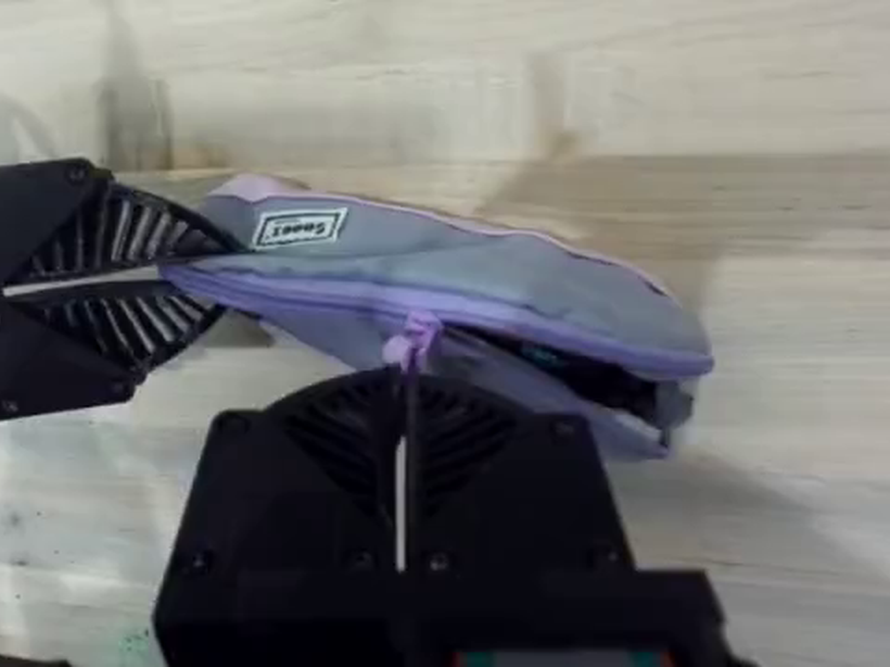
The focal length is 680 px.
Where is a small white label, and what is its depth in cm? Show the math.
Pixel: (288, 228)
Endpoints: (257, 231), (342, 225)
Size in pixels = √((342 − 257)² + (231 − 225)²) = 85 px
True size ≈ 3.6 cm
Distance from the camera = focal length × true size / size in pixels = 680 × 3.6 / 85 = 28.8 cm
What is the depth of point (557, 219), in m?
0.31
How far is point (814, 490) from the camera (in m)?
0.29
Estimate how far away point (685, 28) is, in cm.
28.6
